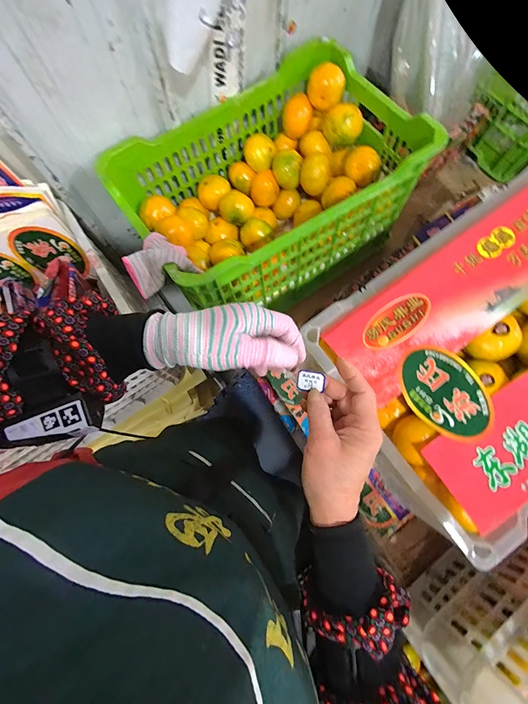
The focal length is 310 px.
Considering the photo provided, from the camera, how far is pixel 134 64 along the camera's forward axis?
44.0 centimetres

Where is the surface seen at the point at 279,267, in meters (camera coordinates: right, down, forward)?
(0.026, -0.142, 0.521)

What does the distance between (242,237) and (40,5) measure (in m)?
0.366

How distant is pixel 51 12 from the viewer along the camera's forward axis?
0.347m

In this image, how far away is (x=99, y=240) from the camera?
65.6 cm

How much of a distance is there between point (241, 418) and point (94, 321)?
106.7 centimetres

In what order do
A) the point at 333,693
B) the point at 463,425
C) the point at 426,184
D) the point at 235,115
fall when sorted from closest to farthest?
the point at 333,693 → the point at 463,425 → the point at 235,115 → the point at 426,184

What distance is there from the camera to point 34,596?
0.458ft

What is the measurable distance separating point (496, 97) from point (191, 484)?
935 millimetres

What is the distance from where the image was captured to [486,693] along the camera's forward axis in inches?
12.89

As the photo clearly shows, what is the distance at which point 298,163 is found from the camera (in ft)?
1.925

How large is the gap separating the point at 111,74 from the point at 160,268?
28.4 centimetres

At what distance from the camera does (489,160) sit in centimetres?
74.5

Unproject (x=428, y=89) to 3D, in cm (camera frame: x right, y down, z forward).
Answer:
(32.3, -51.5, 60.9)

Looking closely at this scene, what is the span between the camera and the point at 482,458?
1.209ft

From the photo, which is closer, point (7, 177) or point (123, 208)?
point (7, 177)

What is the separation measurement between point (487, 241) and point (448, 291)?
8.9 cm

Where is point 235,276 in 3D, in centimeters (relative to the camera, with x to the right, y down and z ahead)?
(-4.2, -11.2, 46.0)

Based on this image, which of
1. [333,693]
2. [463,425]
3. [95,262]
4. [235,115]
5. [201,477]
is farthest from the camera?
[235,115]

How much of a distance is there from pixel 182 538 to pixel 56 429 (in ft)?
0.453

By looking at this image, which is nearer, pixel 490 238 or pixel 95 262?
pixel 490 238

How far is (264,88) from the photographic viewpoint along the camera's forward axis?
0.546 meters

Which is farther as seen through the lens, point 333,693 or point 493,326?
point 493,326
